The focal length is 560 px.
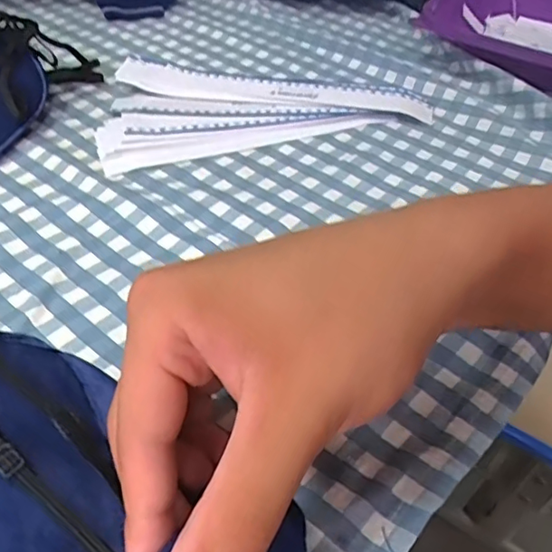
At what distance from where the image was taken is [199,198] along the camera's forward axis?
346 mm

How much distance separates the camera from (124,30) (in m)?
0.498

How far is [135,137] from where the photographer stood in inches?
14.82

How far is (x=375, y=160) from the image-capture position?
0.382 metres

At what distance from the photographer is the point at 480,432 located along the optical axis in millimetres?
241

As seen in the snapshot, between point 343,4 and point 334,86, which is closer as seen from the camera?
point 334,86

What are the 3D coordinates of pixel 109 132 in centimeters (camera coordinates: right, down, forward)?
(-11.3, -9.7, 38.1)

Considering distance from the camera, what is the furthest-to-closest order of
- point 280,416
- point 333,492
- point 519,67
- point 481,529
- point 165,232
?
point 481,529, point 519,67, point 165,232, point 333,492, point 280,416

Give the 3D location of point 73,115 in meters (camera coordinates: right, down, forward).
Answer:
(-0.144, -0.115, 0.402)

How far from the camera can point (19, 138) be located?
0.376 metres

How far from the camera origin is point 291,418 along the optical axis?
158 millimetres

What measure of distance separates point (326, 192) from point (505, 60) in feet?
0.622

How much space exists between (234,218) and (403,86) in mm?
201

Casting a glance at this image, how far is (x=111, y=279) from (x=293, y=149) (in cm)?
16.2

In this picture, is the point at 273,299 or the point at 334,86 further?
the point at 334,86

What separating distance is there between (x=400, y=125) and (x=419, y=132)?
15 millimetres

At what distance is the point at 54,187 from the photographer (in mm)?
345

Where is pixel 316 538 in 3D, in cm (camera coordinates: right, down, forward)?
(1.5, 9.7, 20.7)

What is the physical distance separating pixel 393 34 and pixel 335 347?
43.4 centimetres

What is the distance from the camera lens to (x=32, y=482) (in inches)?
7.82

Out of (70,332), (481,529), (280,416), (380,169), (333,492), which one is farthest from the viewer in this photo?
(481,529)

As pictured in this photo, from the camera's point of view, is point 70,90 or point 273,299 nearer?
point 273,299

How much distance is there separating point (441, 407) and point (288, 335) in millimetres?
119
